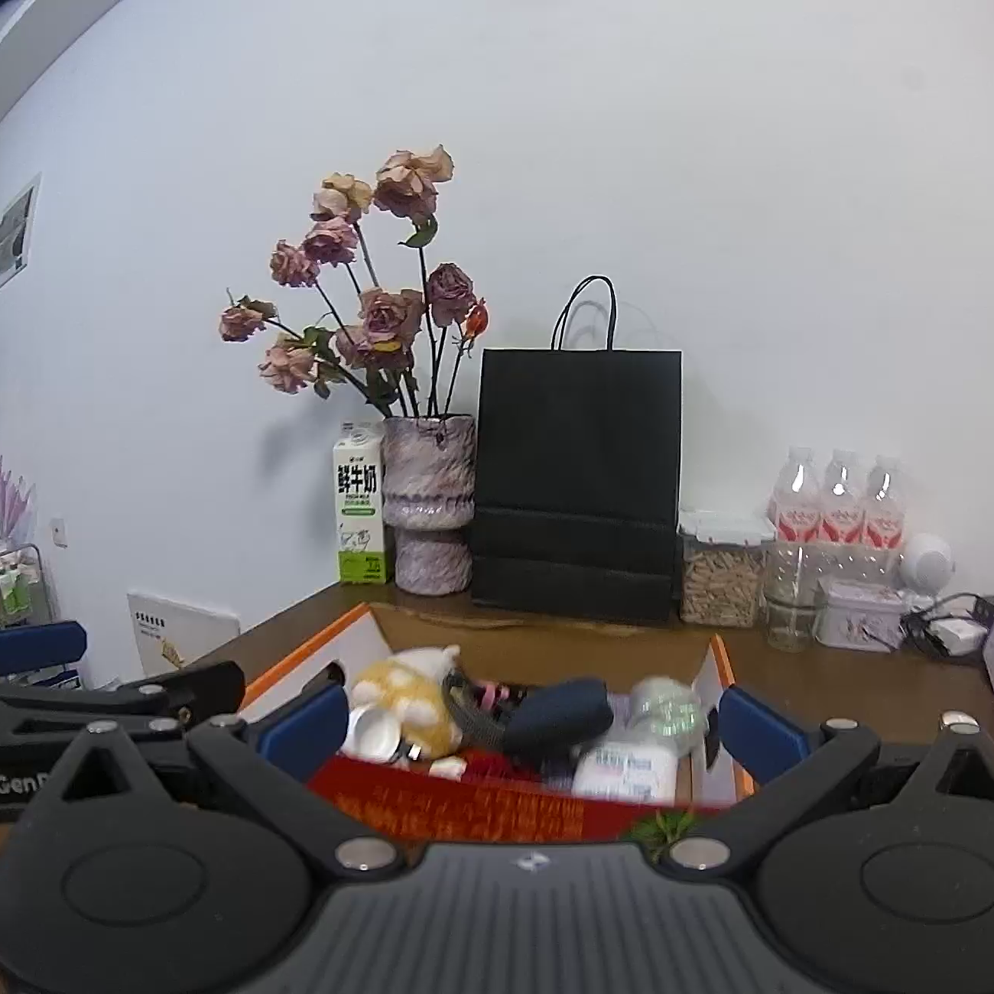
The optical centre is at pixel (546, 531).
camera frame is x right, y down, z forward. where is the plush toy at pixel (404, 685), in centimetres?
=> (-10.0, 10.0, 41.7)
